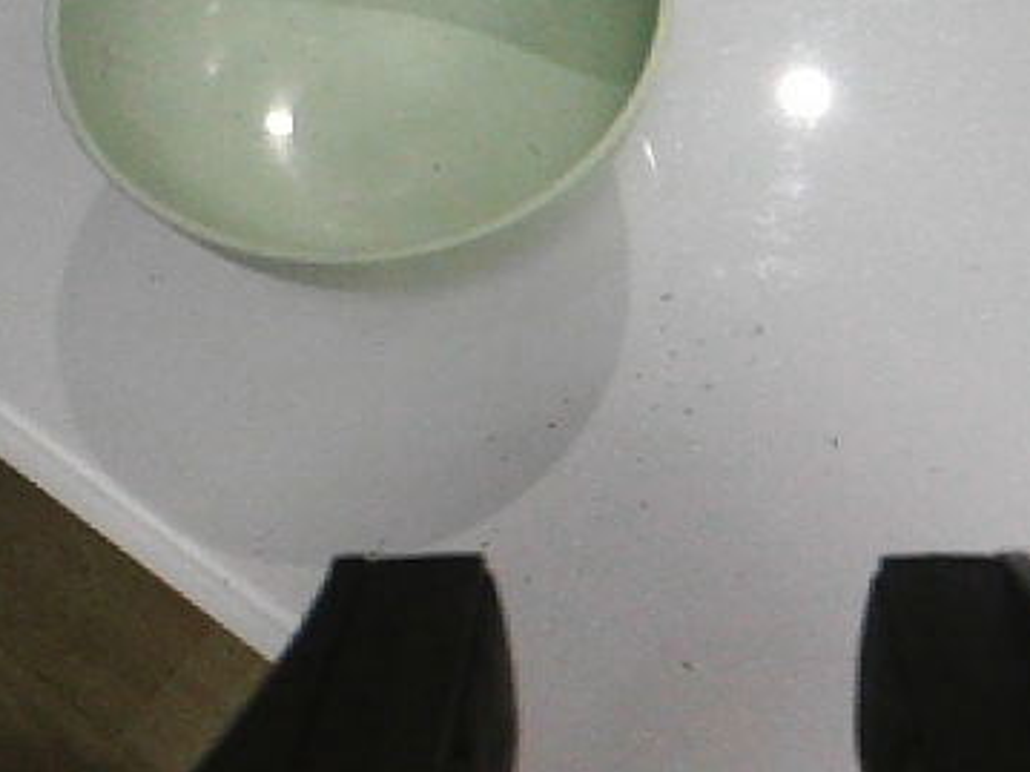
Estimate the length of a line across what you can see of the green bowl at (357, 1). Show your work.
Actual span: about 12.8 cm
Opposite edges: (50, 12), (661, 12)
Span in the image = 661 - 50 = 611 px
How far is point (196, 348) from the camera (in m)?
0.335
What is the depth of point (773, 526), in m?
0.320
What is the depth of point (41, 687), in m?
1.036
